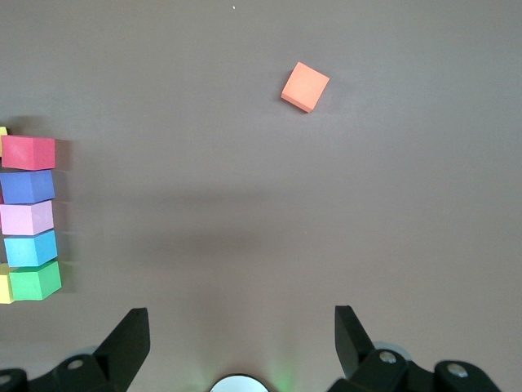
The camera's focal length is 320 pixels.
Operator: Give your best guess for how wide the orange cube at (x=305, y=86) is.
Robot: roughly 6.1 centimetres
